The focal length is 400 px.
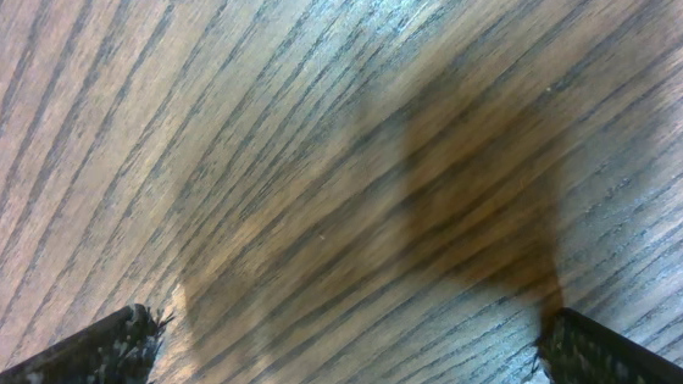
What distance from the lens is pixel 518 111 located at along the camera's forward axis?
84mm

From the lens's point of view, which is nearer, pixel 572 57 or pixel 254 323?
pixel 572 57

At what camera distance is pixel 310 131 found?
0.095 meters

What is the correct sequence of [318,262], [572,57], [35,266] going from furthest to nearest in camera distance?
[35,266]
[318,262]
[572,57]

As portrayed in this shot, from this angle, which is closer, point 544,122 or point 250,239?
point 544,122

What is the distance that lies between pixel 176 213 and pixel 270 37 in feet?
0.179

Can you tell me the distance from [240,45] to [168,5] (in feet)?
0.066

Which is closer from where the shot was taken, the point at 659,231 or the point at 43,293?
the point at 659,231

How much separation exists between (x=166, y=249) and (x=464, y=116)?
88 millimetres

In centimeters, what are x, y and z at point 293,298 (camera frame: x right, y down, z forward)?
(-1.3, 2.9, 11.0)

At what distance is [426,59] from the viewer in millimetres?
85

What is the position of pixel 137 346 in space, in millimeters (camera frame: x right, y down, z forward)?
(-42, 32, 84)

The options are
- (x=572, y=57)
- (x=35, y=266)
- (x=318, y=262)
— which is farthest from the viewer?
(x=35, y=266)

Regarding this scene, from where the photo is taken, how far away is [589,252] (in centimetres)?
8.9

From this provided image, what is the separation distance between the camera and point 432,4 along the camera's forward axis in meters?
0.081

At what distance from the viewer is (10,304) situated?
0.443 feet

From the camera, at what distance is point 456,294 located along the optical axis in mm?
99

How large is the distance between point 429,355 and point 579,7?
8.9cm

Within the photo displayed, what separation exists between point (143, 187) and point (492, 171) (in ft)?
0.300

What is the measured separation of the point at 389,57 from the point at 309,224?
0.046 meters

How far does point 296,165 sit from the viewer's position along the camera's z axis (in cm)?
9.9

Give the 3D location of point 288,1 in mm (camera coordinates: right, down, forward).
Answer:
(-12, -43, 88)

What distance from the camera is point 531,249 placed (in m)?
0.092
